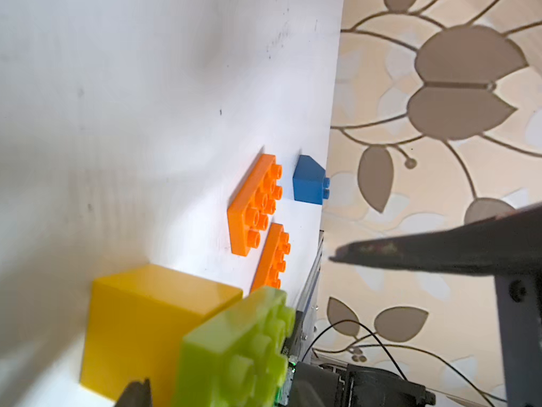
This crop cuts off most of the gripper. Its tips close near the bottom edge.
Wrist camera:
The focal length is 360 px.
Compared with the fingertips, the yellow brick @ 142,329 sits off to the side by 0.02 m to the left.
